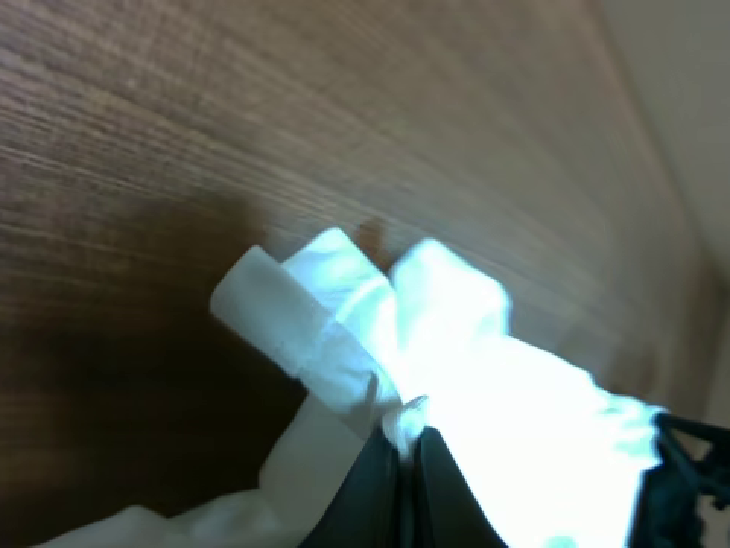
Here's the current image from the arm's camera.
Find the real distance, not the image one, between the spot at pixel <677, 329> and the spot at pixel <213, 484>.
Approx. 23.6 inches.

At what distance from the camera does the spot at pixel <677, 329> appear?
Approx. 22.5 inches.

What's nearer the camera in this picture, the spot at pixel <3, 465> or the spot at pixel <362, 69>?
The spot at pixel <3, 465>.

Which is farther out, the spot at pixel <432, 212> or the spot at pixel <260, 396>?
The spot at pixel <432, 212>.

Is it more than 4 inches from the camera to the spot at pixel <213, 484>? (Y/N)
Y.

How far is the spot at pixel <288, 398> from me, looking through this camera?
Approx. 6.5 inches.

